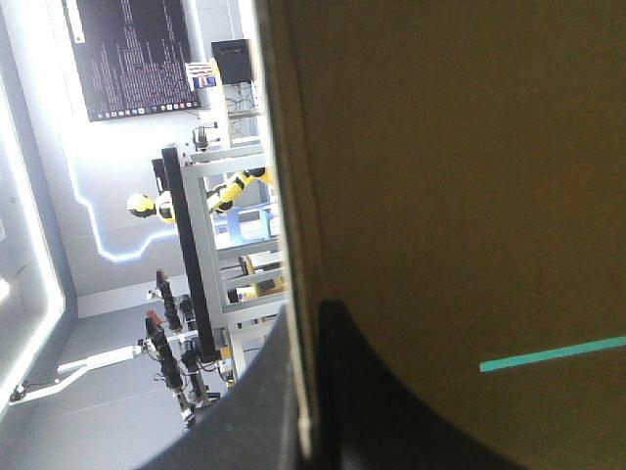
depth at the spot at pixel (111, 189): 5014 millimetres
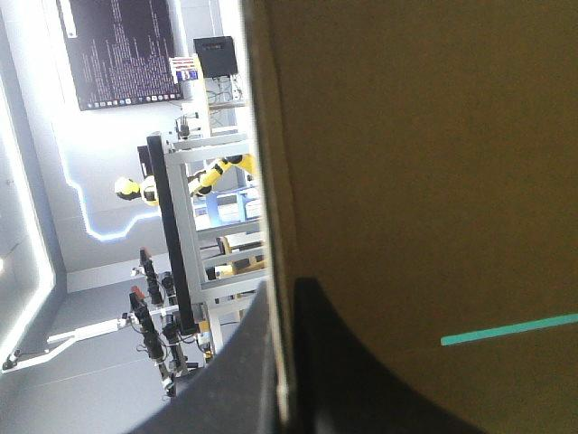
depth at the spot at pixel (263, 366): 77 millimetres
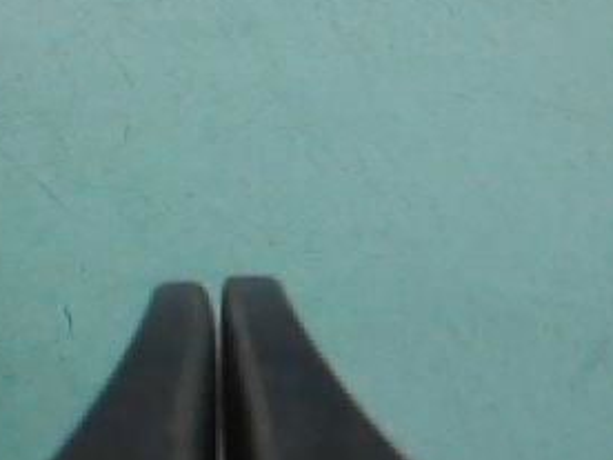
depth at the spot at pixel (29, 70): 360 millimetres
